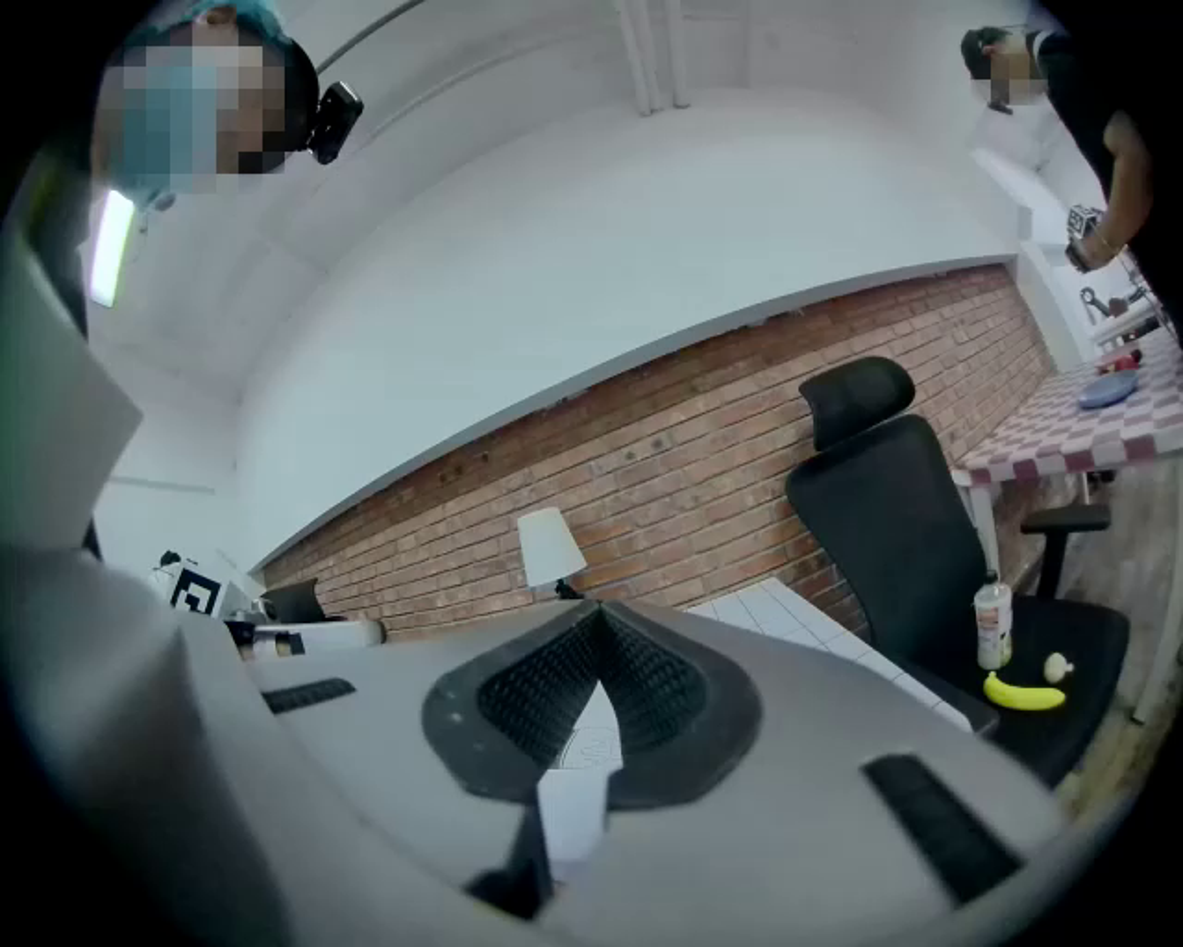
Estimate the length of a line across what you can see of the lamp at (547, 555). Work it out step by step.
Real size ≈ 14.3 cm
Opposite edges: (523, 560), (579, 550)
Size in pixels = √((579 − 523)² + (560 − 550)²) = 57 px
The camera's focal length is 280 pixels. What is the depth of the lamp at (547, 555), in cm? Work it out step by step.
Distance = focal length × real size / size in pixels = 280 × 14.3 / 57 = 70.2 cm
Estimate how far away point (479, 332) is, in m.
0.786
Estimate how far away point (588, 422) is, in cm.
83.7
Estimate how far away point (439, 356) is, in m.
0.810
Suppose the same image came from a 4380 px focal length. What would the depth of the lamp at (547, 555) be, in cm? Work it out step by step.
Distance = focal length × real size / size in pixels = 4380 × 14.3 / 57 = 1098.8 cm
